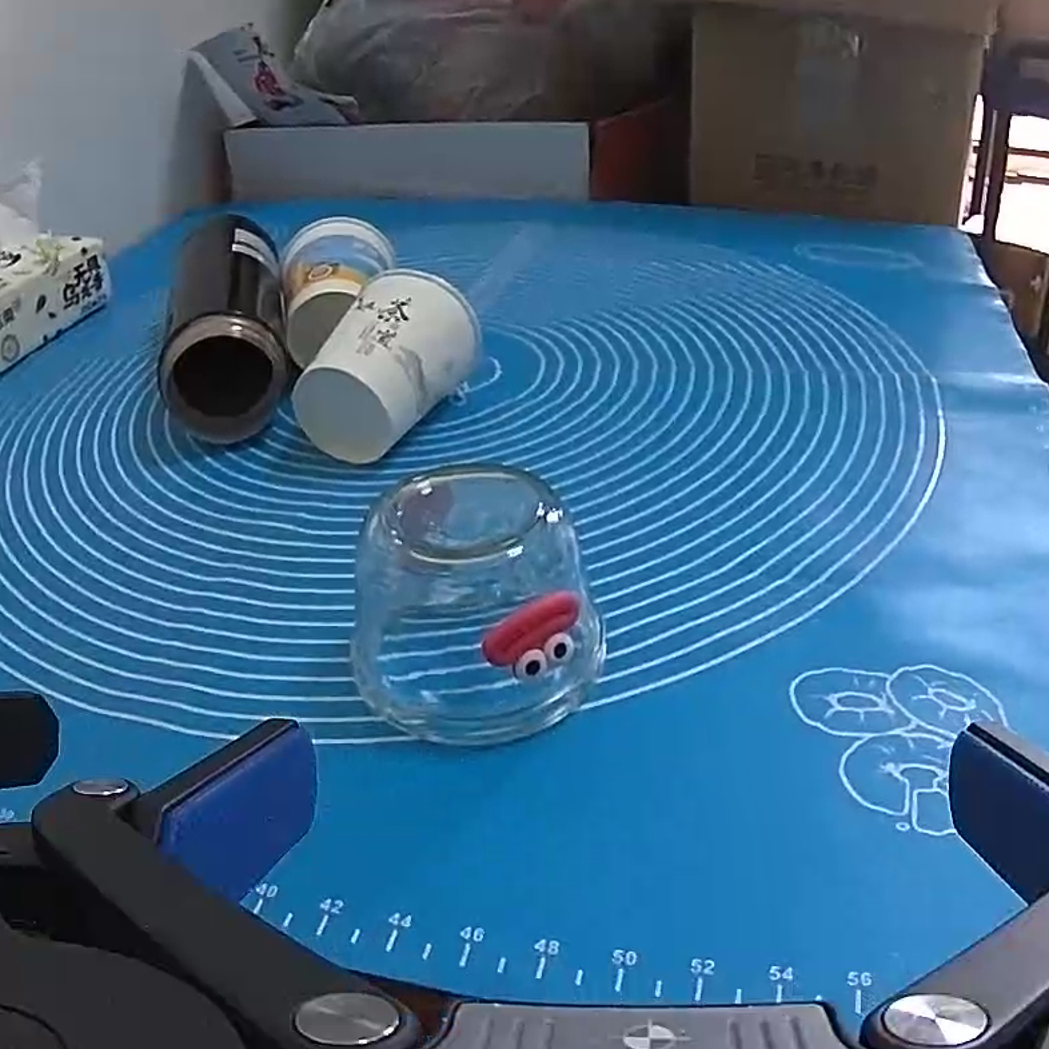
Is a leftward move in the image the correct choice for getting from the tissue pack located at (26, 294) to the white paper cup located at (403, 342)?
Answer: No
What sign is the tissue pack located at (26, 294)'s horizontal offset from centre if rightward counts as positive, positive or negative?
Answer: Negative
